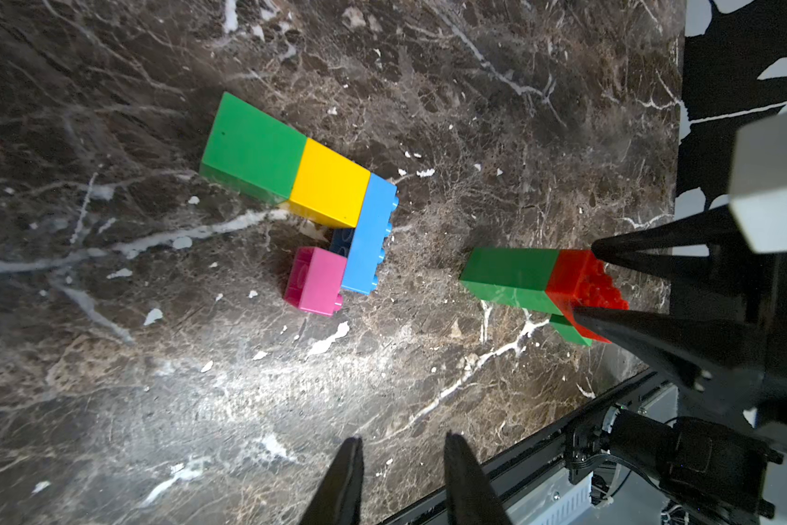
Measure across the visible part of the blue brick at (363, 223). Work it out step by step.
True span ≈ 6.3 cm
Edges: (347, 289), (376, 176)
Span in the image = √((376 - 347)² + (289 - 176)²) = 117 px
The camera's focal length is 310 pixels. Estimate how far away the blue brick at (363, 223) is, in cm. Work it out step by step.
Distance = focal length × true span / span in the image = 310 × 6.3 / 117 = 16.7 cm
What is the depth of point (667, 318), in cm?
15.7
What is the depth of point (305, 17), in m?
0.18
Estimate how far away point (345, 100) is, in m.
0.20
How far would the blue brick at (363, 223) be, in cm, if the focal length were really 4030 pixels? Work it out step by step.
Distance = focal length × true span / span in the image = 4030 × 6.3 / 117 = 217.0 cm
